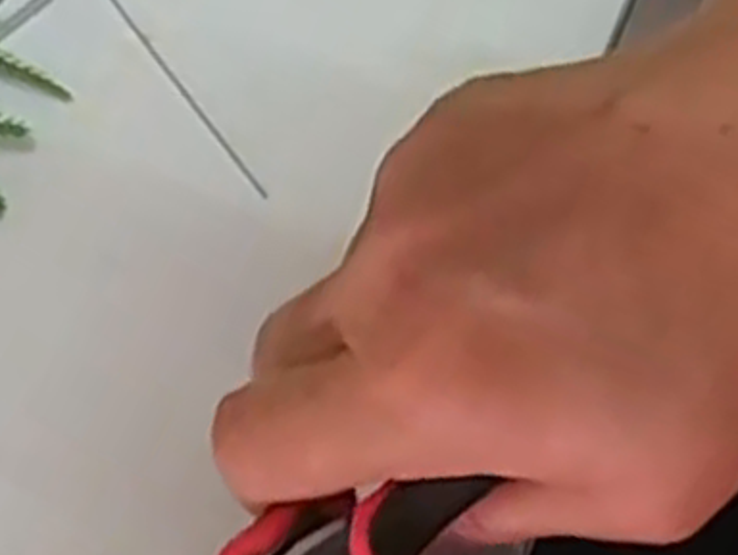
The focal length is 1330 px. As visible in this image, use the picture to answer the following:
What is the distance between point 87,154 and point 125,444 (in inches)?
3.48

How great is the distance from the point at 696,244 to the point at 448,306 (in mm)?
38

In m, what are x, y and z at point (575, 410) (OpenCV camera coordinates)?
(0.032, 0.020, 0.204)

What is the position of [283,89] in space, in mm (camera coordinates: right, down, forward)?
(-25, -55, 395)

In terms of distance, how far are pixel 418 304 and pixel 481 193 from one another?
2.2 cm

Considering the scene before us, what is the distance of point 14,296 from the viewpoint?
1.201 feet

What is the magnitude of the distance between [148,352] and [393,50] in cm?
11.8

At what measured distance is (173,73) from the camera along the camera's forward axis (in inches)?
15.59

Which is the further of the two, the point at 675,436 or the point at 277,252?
the point at 277,252

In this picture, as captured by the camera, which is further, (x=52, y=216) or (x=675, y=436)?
(x=52, y=216)

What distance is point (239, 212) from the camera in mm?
376

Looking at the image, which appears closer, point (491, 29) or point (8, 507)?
point (8, 507)

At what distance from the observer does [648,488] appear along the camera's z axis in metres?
0.209

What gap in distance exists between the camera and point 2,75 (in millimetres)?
392

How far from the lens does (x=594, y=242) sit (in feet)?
0.671

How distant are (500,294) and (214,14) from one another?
0.225 m

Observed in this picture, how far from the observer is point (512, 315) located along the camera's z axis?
0.205 m

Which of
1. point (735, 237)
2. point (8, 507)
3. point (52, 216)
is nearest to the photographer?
point (735, 237)

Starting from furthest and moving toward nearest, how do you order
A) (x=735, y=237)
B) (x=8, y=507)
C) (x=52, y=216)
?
(x=52, y=216), (x=8, y=507), (x=735, y=237)

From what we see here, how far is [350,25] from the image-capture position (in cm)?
40.5

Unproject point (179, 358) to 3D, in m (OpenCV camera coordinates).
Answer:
(-0.051, 0.022, 0.358)

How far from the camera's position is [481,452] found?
21.0 cm
